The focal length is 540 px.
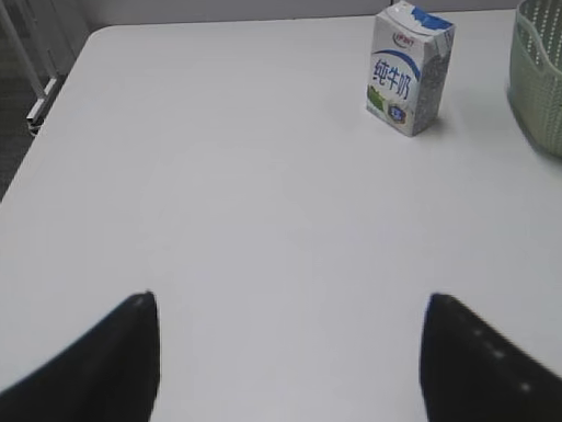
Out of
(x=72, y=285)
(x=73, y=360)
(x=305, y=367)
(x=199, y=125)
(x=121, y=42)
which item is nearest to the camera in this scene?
(x=73, y=360)

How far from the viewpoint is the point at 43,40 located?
1.49m

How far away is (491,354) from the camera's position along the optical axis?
0.09 m

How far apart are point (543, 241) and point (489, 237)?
0.131 feet

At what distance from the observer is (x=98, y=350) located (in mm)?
92

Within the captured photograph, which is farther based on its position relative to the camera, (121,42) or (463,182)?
(121,42)

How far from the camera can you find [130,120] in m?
0.55

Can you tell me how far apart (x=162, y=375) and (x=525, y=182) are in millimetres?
333

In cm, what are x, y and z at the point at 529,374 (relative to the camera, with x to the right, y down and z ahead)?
(3.8, 2.5, 8.5)

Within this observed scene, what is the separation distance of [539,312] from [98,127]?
42.7cm

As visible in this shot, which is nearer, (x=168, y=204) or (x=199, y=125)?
(x=168, y=204)

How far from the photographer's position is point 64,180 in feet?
1.62

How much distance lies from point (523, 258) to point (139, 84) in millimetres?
417

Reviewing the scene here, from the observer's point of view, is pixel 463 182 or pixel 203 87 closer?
pixel 463 182

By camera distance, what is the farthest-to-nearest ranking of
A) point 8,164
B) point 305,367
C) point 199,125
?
point 8,164
point 199,125
point 305,367

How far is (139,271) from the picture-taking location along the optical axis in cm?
42.3

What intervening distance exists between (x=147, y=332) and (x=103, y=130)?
46.5 centimetres

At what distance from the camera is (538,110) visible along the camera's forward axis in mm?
462

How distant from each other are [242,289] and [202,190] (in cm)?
11.3

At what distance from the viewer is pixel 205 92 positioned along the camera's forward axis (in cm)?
57.1

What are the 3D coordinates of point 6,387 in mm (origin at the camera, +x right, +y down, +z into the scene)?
(-184, 118, 368)

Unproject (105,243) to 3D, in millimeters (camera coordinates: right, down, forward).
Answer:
(-143, 27, 442)

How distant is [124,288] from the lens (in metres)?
0.41
